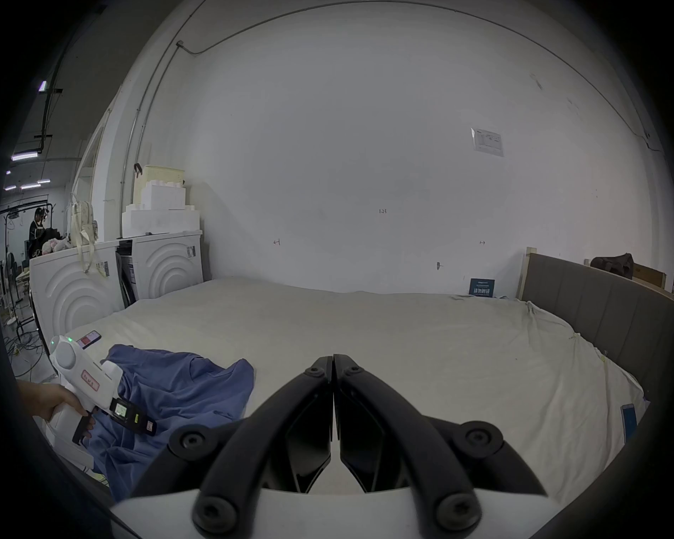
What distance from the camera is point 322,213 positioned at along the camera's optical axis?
115.0 centimetres

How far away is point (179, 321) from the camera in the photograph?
604 millimetres

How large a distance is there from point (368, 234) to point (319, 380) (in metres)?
1.084

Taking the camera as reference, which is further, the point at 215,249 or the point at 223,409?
the point at 215,249

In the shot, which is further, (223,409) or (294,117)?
(294,117)

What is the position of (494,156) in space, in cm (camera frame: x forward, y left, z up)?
(85.2, -96.2, 68.8)

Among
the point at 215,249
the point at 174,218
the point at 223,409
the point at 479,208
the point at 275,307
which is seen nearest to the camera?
the point at 223,409

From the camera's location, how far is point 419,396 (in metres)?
0.367

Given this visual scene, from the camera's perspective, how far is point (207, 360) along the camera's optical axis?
0.410 meters

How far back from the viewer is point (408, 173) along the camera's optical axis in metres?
1.004

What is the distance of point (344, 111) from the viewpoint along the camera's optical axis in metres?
0.994

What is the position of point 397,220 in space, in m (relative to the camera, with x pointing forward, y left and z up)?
(1.069, -0.339, 0.270)

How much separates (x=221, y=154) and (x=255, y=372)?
1544 millimetres

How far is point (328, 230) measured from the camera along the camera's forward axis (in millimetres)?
1160

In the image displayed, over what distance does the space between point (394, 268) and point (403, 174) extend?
53.8 centimetres

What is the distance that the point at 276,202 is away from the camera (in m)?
1.198

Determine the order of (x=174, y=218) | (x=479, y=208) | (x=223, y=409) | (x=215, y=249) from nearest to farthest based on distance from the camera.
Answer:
(x=223, y=409), (x=479, y=208), (x=174, y=218), (x=215, y=249)

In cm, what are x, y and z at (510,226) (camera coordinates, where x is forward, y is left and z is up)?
(91.6, -105.4, 26.0)

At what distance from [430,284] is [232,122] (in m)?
1.826

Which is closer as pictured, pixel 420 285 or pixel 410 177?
pixel 410 177

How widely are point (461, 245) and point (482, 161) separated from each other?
1.791 ft

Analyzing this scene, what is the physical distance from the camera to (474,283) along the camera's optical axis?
103.0cm

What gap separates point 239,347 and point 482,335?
0.811 m
